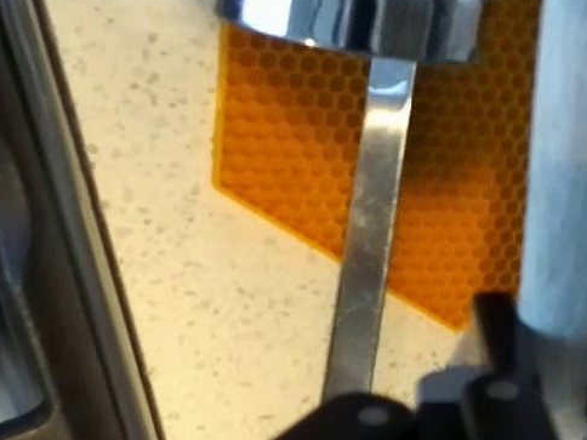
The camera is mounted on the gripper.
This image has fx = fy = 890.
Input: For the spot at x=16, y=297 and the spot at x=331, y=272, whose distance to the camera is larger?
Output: spot at x=331, y=272
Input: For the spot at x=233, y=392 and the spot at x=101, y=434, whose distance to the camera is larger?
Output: spot at x=233, y=392
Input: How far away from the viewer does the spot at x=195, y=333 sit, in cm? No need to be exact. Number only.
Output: 29
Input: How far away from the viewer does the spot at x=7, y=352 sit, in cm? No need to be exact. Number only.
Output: 29
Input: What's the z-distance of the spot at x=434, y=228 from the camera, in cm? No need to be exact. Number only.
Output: 28
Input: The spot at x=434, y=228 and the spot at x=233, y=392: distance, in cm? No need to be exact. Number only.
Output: 9
